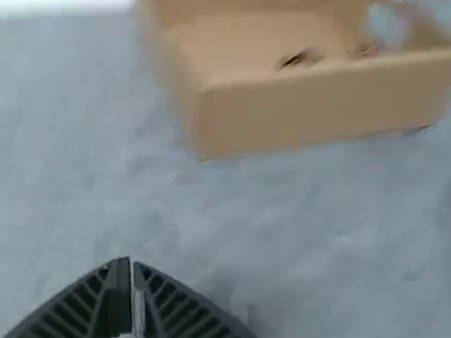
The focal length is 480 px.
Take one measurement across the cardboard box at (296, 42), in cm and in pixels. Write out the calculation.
Real size ~ 20.9 cm
Edges: (154, 58), (443, 27)
Size in the image = sqrt((443 - 154)**2 + (58 - 27)**2) = 291 px
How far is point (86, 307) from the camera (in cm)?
11.0
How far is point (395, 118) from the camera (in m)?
0.344
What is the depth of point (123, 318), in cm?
11.8
